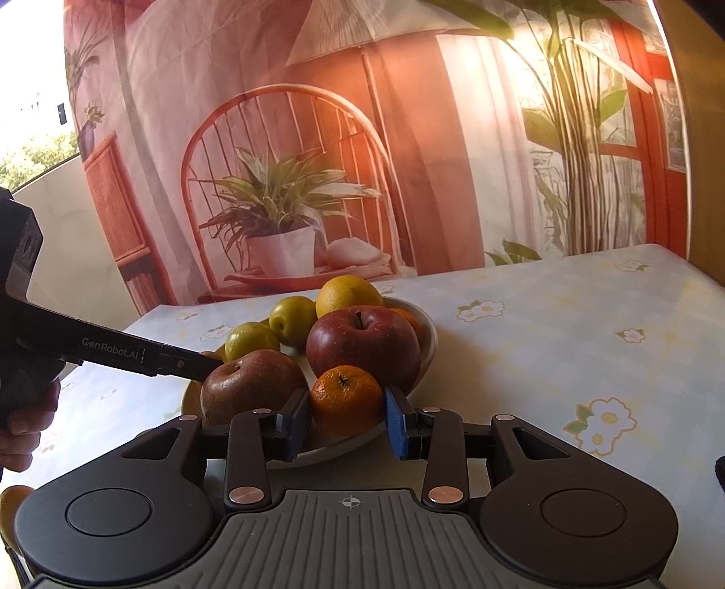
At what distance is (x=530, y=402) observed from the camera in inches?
6.88

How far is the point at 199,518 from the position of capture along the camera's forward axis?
4.8 cm

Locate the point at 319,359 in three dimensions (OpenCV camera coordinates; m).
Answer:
(-0.016, 0.024, 0.188)

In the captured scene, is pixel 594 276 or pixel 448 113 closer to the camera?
pixel 594 276

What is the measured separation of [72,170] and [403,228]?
99.0 cm

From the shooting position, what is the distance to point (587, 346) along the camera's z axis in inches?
7.74

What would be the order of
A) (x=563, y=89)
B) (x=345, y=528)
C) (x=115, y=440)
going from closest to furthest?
(x=345, y=528) → (x=115, y=440) → (x=563, y=89)

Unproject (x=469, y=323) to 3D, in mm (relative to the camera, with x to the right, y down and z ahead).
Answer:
(102, 7, 273)

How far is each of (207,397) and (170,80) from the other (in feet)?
1.974

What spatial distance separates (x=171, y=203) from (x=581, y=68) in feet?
2.435

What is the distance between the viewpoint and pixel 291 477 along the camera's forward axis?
17.6 centimetres

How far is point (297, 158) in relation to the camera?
473 mm

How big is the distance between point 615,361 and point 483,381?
9.7cm

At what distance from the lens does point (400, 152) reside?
43.5 cm

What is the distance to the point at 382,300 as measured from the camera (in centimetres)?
26.8

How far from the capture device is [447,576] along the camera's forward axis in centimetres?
3.7

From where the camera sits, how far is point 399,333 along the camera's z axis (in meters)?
0.186

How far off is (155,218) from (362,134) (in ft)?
1.526

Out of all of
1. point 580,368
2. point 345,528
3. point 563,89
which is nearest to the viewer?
point 345,528

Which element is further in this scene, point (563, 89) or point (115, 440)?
point (563, 89)

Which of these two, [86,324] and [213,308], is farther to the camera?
[213,308]

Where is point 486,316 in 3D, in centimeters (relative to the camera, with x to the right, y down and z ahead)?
(11.8, 0.1, 27.5)
